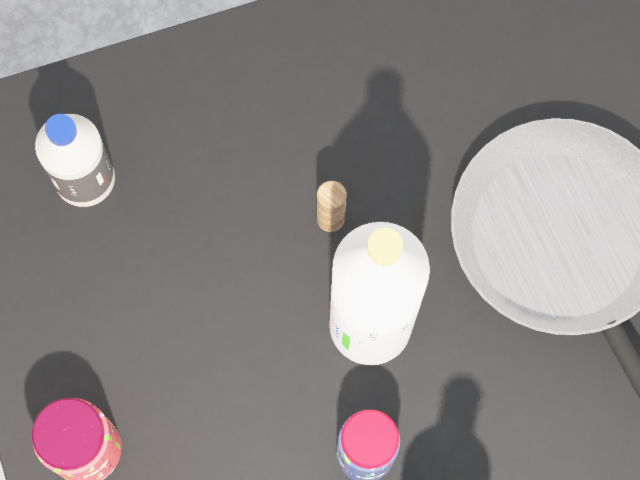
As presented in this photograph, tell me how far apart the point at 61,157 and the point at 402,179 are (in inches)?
14.77

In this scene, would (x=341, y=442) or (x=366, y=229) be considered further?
(x=341, y=442)

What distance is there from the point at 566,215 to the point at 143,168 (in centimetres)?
46.8

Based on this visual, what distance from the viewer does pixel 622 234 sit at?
149.4 centimetres

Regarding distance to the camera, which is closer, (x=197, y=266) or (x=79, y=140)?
(x=79, y=140)

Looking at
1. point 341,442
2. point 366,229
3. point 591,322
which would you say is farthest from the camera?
point 591,322

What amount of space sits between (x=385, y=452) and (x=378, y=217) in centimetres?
29.6

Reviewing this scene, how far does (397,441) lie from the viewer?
1316 mm

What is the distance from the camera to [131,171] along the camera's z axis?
151.5 cm

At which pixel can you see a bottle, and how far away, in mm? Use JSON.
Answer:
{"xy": [75, 159], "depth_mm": 1390}

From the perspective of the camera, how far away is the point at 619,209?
4.927 feet

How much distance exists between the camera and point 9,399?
1444 mm

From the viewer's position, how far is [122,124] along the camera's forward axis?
153.0 cm

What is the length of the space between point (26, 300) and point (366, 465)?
42.3cm

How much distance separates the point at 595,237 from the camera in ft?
4.897

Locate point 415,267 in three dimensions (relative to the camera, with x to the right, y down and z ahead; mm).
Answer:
(85, 24, 1218)

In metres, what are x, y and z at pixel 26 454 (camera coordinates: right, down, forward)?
(-0.305, 0.223, 1.428)

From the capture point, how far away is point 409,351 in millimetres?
1460
